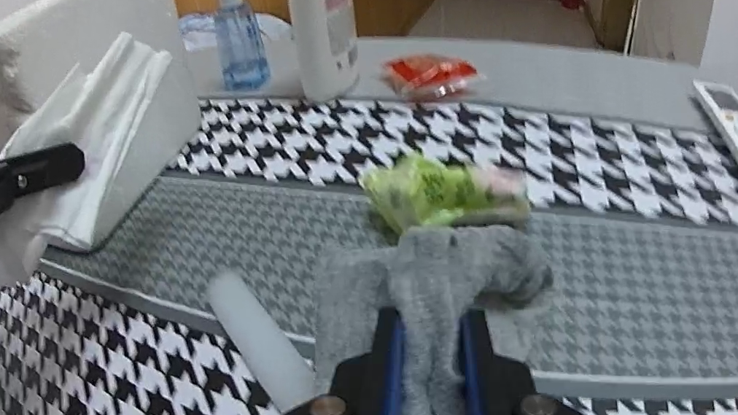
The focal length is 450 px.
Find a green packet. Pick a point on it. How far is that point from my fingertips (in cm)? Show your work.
Where the fingertips would meet: at (434, 330), depth ≈ 12.9 cm
Green packet: at (420, 192), depth ≈ 22.6 cm
Forward = object depth - fingertip depth = 22.6 - 12.9 = 9.7 cm
Right of the fingertips ≈ -0.6 cm
Down from the fingertips ≈ -4.4 cm
Straight-line distance = √(forward² + right² + down²) = √(9.7² + (-0.6)² + (-4.4)²) = 10.7 cm
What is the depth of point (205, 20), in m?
1.36
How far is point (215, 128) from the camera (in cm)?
35.9
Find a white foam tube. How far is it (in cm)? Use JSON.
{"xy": [270, 354], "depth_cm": 18.0}
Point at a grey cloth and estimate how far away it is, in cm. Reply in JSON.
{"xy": [440, 271], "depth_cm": 11.9}
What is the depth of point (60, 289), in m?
0.21
